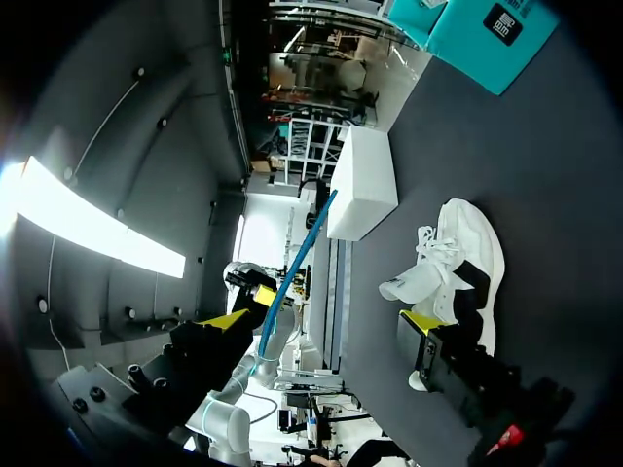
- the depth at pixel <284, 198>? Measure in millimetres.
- ~5029 mm
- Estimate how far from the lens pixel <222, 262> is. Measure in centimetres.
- ~453.2 cm
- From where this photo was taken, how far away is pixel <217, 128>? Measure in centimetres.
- ~325.3 cm
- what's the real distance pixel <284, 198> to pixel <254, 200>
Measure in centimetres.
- ~80.3 cm
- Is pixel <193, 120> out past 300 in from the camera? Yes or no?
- No
